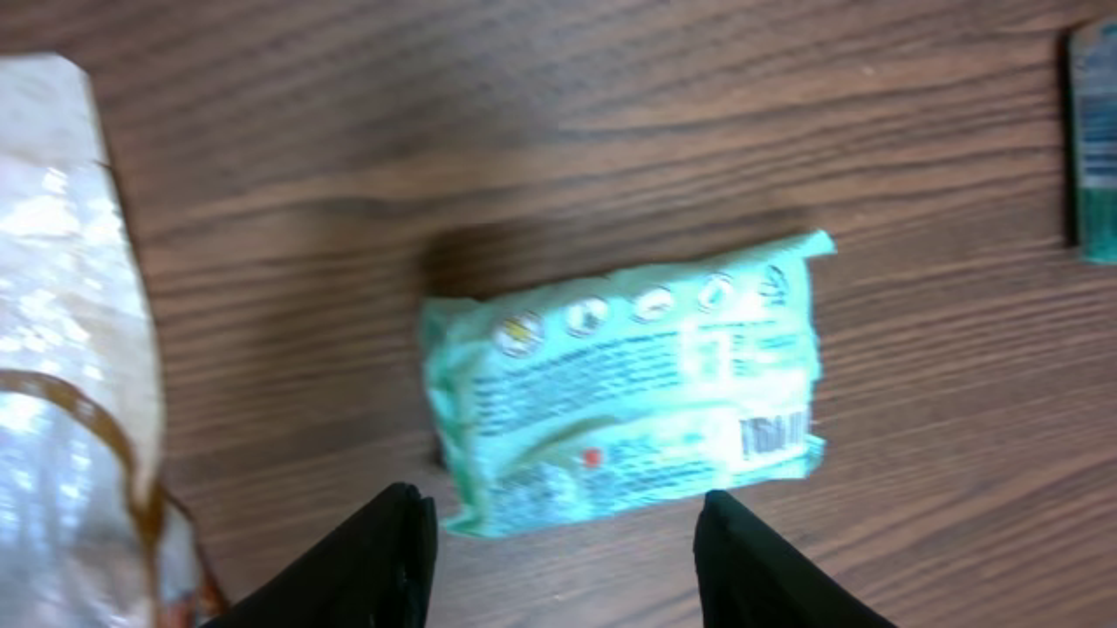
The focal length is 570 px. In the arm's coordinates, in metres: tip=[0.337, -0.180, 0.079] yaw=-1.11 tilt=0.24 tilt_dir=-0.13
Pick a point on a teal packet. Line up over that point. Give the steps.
Teal packet: at (622, 381)
Spot straight below the gripper: (526, 386)
Offset right in the image ≈ 0.027 m
Offset up in the image ≈ -0.002 m
Image right, in the arm's axes = (cos(yaw), sin(yaw)) = (cos(-1.11), sin(-1.11)) = (0.445, -0.896)
Image up, in the arm's axes = (-sin(yaw), cos(yaw)) = (0.896, 0.445)
Move = offset right × image right + offset up × image up = 0.027 × (0.445, -0.896) + (-0.002) × (0.896, 0.445) = (0.010, -0.025) m
Target = tip + move = (0.337, -0.180) + (0.010, -0.025) = (0.347, -0.205) m
Distance to move = √(0.010² + (-0.025)²) = 0.027 m
Already lined up (within 0.02 m)? 0.027 ≥ 0.02, so no
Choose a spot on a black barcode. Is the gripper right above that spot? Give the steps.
Black barcode: at (774, 435)
Spot straight below the gripper: (526, 386)
Offset right in the image ≈ 0.075 m
Offset up in the image ≈ -0.022 m
Image right, in the arm's axes = (cos(yaw), sin(yaw)) = (cos(-1.11), sin(-1.11)) = (0.445, -0.896)
Image up, in the arm's axes = (-sin(yaw), cos(yaw)) = (0.896, 0.445)
Move = offset right × image right + offset up × image up = 0.075 × (0.445, -0.896) + (-0.022) × (0.896, 0.445) = (0.014, -0.077) m
Target = tip + move = (0.337, -0.180) + (0.014, -0.077) = (0.351, -0.257) m
Distance to move = √(0.014² + (-0.077)²) = 0.078 m
Lined up (within 0.02 m)? 0.078 ≥ 0.02, so no
